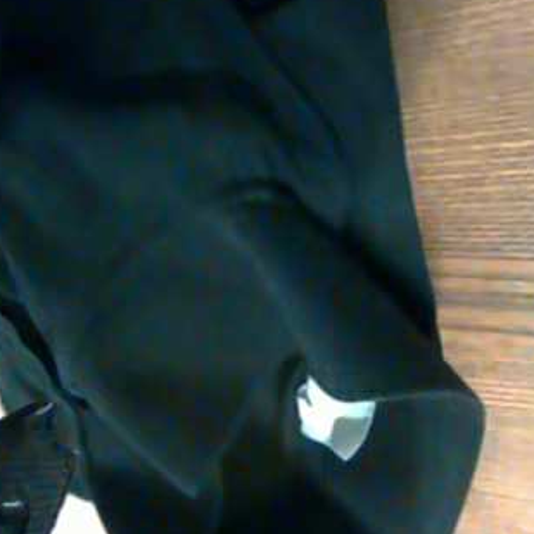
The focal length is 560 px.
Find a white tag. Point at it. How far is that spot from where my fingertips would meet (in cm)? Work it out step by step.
Where the fingertips would meet: pixel (327, 434), depth: about 9.5 cm
White tag: pixel (336, 420), depth: about 19.3 cm
Forward = object depth - fingertip depth = 19.3 - 9.5 = 9.8 cm
Right of the fingertips: about 0.3 cm
Down from the fingertips: about 3.2 cm
Distance = sqrt(forward^2 + right^2 + down^2) = sqrt(9.8^2 + 0.3^2 + 3.2^2) = 10.3 cm
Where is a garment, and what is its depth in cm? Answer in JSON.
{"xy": [132, 71], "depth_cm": 17.1}
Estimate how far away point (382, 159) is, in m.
0.174
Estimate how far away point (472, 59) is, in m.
0.161
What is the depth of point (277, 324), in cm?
18.6
